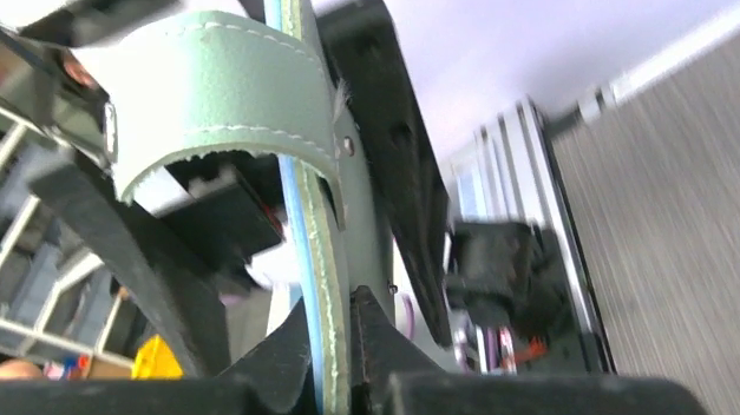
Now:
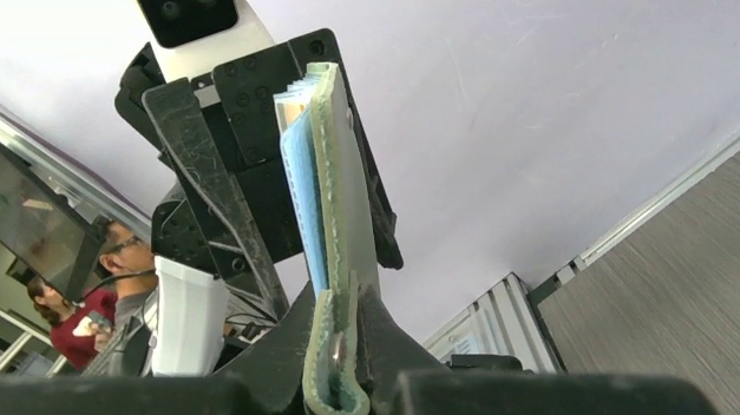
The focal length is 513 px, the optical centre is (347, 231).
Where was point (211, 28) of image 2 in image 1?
out of view
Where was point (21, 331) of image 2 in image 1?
[12, 122]
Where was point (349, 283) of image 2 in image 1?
moved
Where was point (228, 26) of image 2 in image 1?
moved
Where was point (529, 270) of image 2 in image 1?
[546, 96]
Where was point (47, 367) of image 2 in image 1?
[49, 157]
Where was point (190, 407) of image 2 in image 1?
on the gripper
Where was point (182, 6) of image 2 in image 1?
moved
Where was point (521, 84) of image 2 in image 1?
out of view
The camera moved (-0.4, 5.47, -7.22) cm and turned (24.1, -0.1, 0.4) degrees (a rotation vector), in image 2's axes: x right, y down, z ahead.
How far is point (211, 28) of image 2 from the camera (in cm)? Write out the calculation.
In image 1: out of view, so can't triangulate
Depth ≈ 24.9 cm
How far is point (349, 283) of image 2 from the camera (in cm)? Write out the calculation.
In image 1: it moved, so can't triangulate
Depth ≈ 11.5 cm
